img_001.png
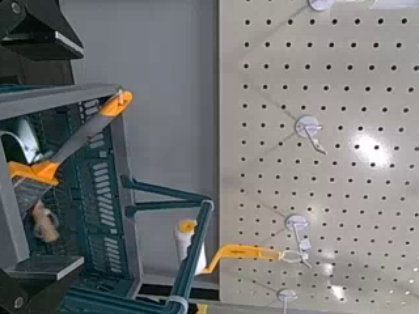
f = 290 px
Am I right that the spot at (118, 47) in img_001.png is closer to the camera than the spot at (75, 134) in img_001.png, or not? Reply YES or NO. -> NO
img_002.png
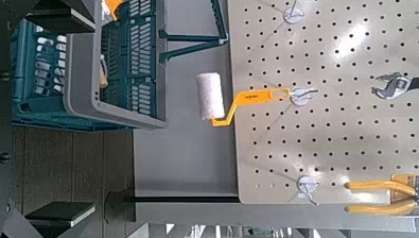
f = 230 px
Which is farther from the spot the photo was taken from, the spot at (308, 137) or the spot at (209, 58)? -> The spot at (209, 58)
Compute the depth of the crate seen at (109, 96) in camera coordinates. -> 41.5 centimetres
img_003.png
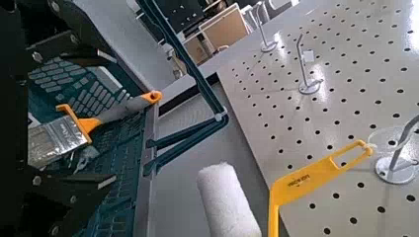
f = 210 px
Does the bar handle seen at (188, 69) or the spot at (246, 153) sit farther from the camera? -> The spot at (246, 153)
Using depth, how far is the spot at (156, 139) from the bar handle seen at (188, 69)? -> 13.9 centimetres
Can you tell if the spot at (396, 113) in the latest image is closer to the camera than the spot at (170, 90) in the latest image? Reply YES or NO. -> YES
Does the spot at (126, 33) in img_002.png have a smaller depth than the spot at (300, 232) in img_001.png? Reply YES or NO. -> YES
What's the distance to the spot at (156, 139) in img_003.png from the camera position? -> 31.1 centimetres
